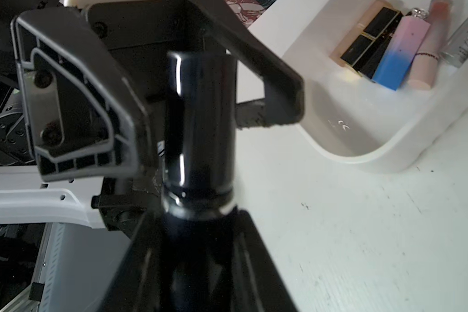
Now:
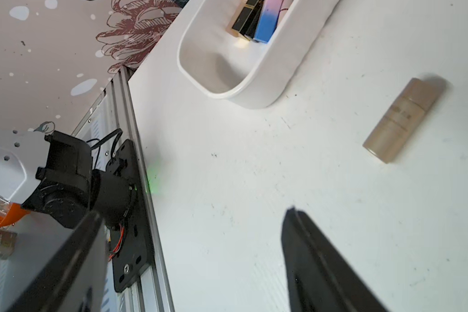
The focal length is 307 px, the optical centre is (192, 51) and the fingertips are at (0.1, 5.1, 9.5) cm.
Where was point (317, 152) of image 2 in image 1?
[466, 262]
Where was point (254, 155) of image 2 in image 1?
[363, 228]
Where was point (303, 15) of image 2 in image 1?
out of view
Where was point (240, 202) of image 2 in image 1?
[341, 280]
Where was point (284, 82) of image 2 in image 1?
[417, 151]
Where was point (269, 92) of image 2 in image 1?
[398, 161]
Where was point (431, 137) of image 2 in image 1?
out of view
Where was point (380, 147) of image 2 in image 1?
out of view
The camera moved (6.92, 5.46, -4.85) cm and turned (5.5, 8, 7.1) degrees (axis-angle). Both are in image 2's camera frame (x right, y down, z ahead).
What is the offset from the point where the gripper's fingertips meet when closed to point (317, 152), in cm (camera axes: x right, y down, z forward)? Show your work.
Same point in image 1: (466, 262)
Lens distortion: small
With the camera's turn undone = (466, 262) rotated by (-5.5, -8, -7.1) degrees = (435, 249)
Shift in x = 435 − 317 = 118 px
Pixels from centre = 435 − 192 = 243 px
Depth = (focal length × move right − pixels from centre × move ahead) / shift = (307 × 6.92 − 243 × (-4.85)) / 118 = (2124.44 − (-1178.55)) / 118 = 3302.99 / 118 = 28.0 cm
Right of the camera ≈ 11.4 cm
Down from the camera ≈ 8.6 cm
Offset = (right, down, depth) − fingertips = (11.4, 8.6, 28.0) − (0.1, 5.1, 9.5) = (11.3, 3.5, 18.5) cm
Is that point where the fingertips would close? no
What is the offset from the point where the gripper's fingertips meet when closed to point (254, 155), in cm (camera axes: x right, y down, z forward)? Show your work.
Same point in image 1: (363, 228)
Lens distortion: small
With the camera's turn undone = (363, 228) rotated by (-5.5, -8, -7.1) degrees = (340, 235)
Shift in x = 340 − 254 = 86 px
Pixels from centre = 340 − 192 = 148 px
Depth = (focal length × move right − pixels from centre × move ahead) / shift = (307 × 6.92 − 148 × (-4.85)) / 86 = (2124.44 − (-717.8)) / 86 = 2842.24 / 86 = 33.0 cm
Right of the camera ≈ 6.6 cm
Down from the camera ≈ 10.5 cm
Offset = (right, down, depth) − fingertips = (6.6, 10.5, 33.0) − (0.1, 5.1, 9.5) = (6.5, 5.4, 23.5) cm
Is that point where the fingertips would close? no
